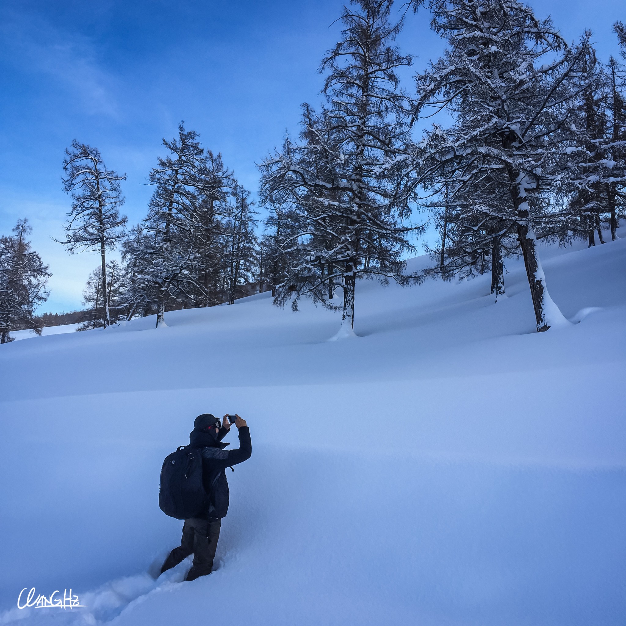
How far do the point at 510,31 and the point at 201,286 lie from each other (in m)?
16.2

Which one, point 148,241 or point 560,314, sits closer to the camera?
point 560,314

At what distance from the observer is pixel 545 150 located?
24.7 ft

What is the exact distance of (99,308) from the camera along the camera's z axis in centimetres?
3256

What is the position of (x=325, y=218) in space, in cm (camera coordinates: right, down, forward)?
(46, -340, 1323)

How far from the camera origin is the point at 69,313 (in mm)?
65250

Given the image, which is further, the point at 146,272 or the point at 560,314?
the point at 146,272

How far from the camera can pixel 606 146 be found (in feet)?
25.7

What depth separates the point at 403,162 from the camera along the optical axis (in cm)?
834

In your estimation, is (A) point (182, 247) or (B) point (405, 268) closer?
(B) point (405, 268)

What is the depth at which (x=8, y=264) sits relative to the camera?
81.9ft

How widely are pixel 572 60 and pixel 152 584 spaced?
35.3 ft

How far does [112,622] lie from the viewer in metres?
2.59

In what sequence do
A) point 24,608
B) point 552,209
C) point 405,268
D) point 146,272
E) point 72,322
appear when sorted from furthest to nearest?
point 72,322
point 146,272
point 405,268
point 552,209
point 24,608

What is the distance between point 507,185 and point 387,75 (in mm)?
6237

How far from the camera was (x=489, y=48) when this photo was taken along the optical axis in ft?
25.6

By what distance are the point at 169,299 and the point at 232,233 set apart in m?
5.22

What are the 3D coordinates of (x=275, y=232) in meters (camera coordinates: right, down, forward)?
(-2.51, -5.38, 24.73)

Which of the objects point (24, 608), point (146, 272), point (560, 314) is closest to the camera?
point (24, 608)

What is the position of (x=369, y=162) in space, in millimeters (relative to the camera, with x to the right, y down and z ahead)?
(1919, -5121, 12539)

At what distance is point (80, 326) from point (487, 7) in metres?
46.3

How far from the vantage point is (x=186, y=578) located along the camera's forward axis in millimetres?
3020

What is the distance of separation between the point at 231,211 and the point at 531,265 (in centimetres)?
1738
